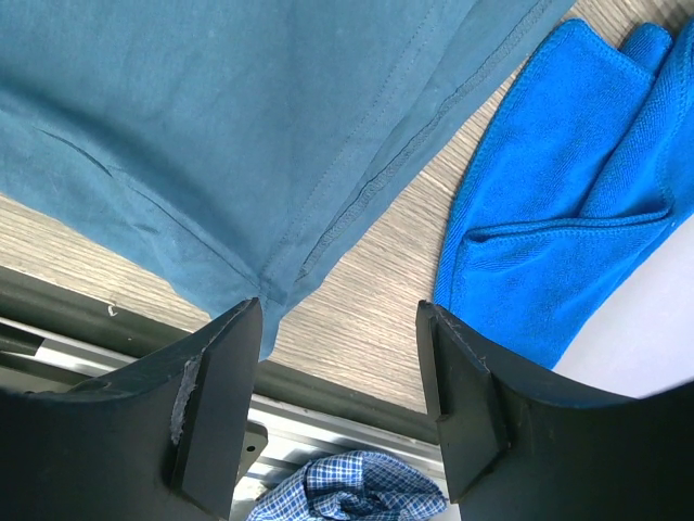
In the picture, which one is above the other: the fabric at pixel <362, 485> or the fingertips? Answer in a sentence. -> In the picture, the fingertips are above the fabric at pixel <362, 485>.
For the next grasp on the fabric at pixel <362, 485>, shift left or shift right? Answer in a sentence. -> The fabric at pixel <362, 485> lies to the gripper's right.
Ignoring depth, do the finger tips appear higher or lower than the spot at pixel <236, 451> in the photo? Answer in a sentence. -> The finger tips are higher in the photo.
